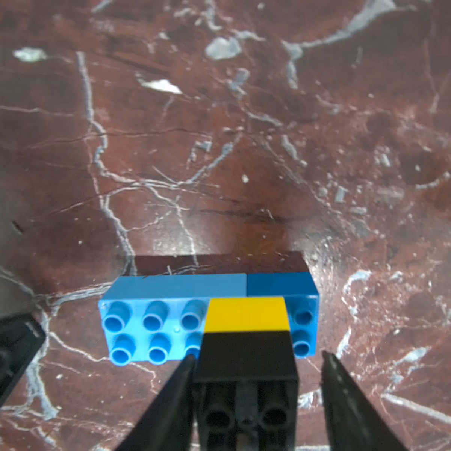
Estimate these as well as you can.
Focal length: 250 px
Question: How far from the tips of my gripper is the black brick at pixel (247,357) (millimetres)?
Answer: Measured from the fingertips, the black brick at pixel (247,357) is 24 millimetres away.

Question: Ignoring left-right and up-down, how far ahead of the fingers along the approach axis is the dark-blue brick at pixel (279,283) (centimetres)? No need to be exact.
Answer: The forward distance from the fingertips along the tool axis to the dark-blue brick at pixel (279,283) is 3 centimetres.

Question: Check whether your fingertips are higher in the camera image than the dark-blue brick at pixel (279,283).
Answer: No.

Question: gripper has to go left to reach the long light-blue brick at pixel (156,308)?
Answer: yes

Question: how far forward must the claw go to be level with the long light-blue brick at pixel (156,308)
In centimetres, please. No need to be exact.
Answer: In the gripper's forward direction, the gap from the tips to the long light-blue brick at pixel (156,308) measures 2 centimetres.

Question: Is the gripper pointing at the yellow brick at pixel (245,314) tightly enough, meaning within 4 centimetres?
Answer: yes

